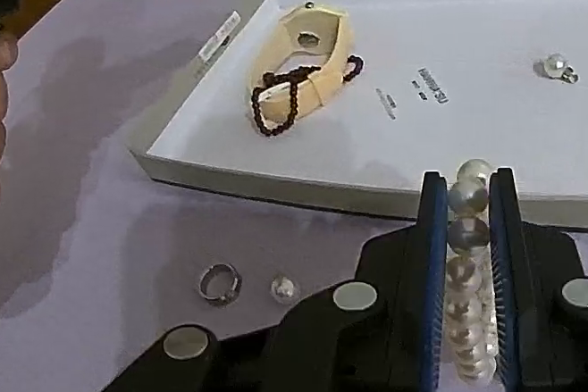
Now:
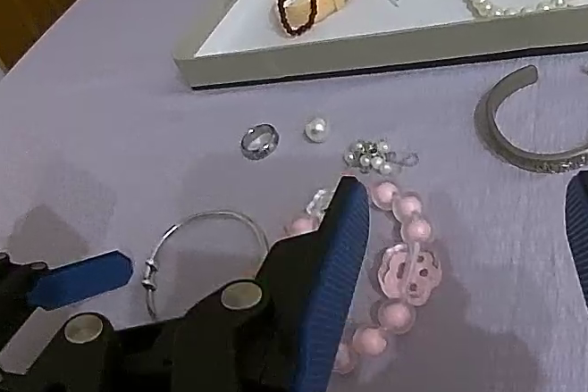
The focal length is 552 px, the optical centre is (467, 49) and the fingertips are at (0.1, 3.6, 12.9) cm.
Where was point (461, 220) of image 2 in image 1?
out of view
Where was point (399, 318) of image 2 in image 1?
out of view
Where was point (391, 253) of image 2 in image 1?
out of view
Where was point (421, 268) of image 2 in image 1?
out of view
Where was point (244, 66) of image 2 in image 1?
[206, 178]
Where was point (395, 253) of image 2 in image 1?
out of view
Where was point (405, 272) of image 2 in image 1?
out of view
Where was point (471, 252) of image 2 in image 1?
out of view
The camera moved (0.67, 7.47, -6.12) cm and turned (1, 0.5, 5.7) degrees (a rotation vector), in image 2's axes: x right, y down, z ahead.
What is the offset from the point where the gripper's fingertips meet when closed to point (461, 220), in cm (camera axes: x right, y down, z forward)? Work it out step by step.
Same point in image 1: out of view, so can't triangulate
Depth: about 21.2 cm
Right of the camera: about -0.3 cm
Down from the camera: about 6.8 cm
Offset = (right, down, depth) - fingertips = (-0.3, 6.8, 21.2) - (0.1, 3.6, 12.9) = (-0.4, 3.2, 8.3) cm
Between the fingers? no
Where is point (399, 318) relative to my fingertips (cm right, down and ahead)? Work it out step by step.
Same point in image 1: out of view, so can't triangulate
Depth: about 17.5 cm
Right of the camera: about -2.4 cm
Down from the camera: about 9.4 cm
Offset = (right, down, depth) - fingertips = (-2.4, 9.4, 17.5) - (0.1, 3.6, 12.9) = (-2.5, 5.8, 4.6) cm
Between the fingers? no
